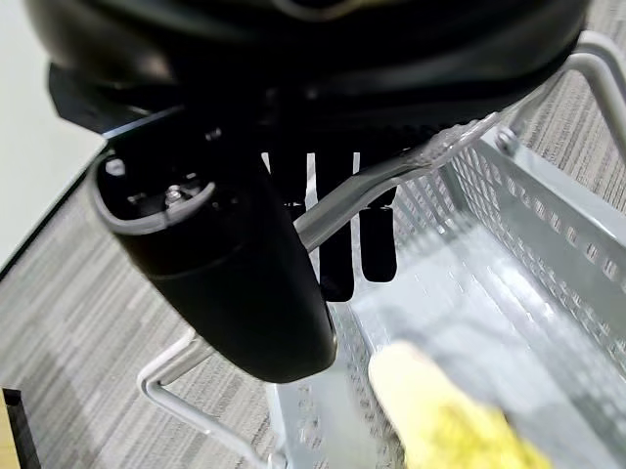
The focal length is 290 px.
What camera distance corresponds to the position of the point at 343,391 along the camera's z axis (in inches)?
12.35

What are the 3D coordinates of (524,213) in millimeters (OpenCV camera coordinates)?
(172, -24, 240)

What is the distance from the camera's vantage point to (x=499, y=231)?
1.073 feet

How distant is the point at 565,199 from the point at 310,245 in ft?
0.58

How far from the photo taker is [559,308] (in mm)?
295

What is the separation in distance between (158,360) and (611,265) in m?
0.27

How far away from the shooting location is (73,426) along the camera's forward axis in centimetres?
90.7

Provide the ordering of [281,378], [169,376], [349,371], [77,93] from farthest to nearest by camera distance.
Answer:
[349,371]
[169,376]
[281,378]
[77,93]

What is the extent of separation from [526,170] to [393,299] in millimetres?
243

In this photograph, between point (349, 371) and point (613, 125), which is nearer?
point (613, 125)

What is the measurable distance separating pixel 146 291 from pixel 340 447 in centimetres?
103.4

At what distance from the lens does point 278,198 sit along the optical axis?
0.217 ft

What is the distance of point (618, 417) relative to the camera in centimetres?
24.1

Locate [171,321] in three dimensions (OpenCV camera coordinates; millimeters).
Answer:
(-446, 248, 938)

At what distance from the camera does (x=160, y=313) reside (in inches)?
38.71

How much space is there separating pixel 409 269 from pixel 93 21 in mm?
405

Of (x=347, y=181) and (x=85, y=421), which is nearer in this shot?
(x=347, y=181)

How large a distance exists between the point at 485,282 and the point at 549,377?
108 mm

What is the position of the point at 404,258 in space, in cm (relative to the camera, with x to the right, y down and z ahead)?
(12.9, 2.1, 41.3)

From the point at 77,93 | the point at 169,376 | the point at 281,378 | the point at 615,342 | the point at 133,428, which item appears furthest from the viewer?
the point at 133,428

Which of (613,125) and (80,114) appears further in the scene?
(613,125)

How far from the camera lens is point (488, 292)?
13.45 inches

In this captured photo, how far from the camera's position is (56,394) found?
1.02m
